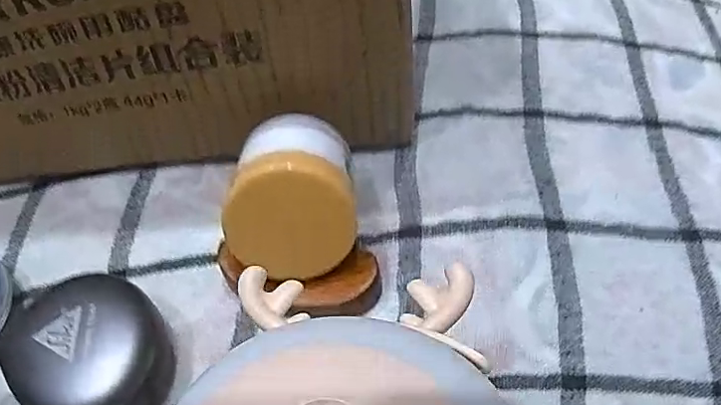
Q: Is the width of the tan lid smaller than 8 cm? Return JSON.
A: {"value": true}
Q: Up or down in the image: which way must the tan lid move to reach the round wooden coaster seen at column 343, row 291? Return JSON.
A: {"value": "down"}
